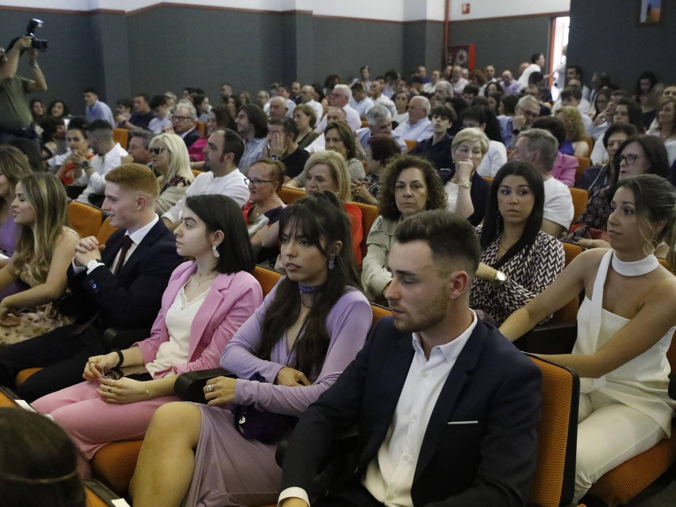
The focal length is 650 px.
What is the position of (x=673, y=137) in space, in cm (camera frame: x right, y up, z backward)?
(268, 93, -511)

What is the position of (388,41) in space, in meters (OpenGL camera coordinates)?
(1.19, 4.94, -15.09)

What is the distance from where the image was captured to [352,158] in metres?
4.70

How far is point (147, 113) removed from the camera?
377 inches

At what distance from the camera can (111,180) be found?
276cm

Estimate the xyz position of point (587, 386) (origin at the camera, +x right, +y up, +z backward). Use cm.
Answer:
(77, -41, -199)

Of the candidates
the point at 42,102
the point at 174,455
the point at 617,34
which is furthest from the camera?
the point at 42,102

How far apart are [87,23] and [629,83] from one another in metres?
8.70

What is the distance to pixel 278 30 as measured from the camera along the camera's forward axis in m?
13.4

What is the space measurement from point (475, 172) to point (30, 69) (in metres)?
9.50

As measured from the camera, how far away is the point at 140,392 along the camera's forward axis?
204 cm

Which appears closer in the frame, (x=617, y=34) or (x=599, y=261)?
(x=599, y=261)

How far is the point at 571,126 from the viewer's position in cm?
547

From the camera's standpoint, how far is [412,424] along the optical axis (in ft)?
4.98

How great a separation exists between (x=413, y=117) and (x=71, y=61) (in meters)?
7.02

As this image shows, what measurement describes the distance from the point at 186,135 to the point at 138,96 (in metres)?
3.52

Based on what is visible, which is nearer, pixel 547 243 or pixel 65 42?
pixel 547 243

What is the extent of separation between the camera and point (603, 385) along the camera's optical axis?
200cm

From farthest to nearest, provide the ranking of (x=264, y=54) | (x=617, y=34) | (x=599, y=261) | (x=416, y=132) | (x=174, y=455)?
(x=264, y=54)
(x=617, y=34)
(x=416, y=132)
(x=599, y=261)
(x=174, y=455)

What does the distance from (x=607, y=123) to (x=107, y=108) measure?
760cm

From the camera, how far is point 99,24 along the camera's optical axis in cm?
1092

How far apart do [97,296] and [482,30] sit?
13924mm

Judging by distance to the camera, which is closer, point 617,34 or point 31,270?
point 31,270
